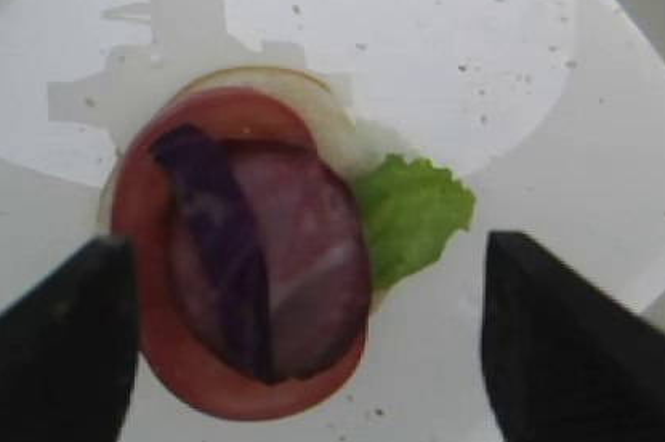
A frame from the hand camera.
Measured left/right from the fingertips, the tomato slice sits 1.9 cm left.
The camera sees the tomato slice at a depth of 20.8 cm.
